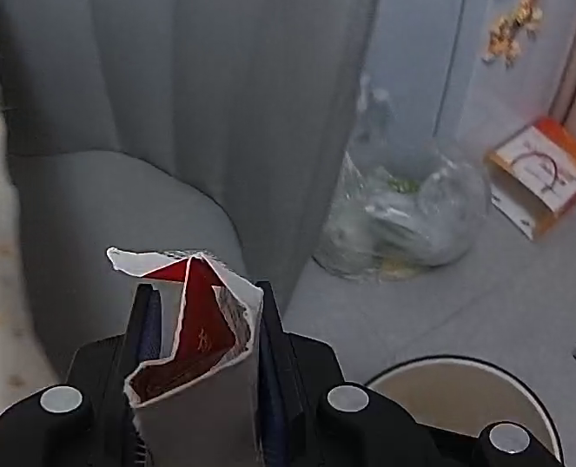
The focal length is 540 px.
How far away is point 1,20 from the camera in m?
0.520

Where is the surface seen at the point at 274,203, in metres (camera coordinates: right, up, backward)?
(-0.012, 0.025, -0.455)

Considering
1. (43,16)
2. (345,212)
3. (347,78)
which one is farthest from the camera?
(345,212)

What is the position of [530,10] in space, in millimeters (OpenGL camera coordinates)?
(474, 396, -875)

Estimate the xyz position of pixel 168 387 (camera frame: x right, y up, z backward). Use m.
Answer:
(-0.019, -0.025, -0.082)

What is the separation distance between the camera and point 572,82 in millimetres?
1170

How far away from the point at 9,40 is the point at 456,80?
0.767 metres

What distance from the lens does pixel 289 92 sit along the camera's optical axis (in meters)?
0.392

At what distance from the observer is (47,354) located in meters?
0.471

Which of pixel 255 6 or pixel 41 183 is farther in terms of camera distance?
pixel 41 183

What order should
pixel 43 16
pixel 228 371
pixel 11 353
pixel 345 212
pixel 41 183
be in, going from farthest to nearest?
pixel 345 212
pixel 41 183
pixel 43 16
pixel 11 353
pixel 228 371

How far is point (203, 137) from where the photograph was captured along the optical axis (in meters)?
0.558

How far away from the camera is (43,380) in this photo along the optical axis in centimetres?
18.6

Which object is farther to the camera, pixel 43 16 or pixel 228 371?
pixel 43 16

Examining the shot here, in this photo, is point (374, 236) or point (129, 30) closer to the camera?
point (129, 30)

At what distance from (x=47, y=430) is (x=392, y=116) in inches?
44.92

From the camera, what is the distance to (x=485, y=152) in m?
1.158

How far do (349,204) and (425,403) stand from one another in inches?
18.02

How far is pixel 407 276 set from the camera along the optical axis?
3.520 feet

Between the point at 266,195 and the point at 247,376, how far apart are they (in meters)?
0.392

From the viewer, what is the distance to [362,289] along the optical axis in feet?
3.462

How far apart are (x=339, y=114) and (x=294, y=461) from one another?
0.324m

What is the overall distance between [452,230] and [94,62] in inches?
26.07
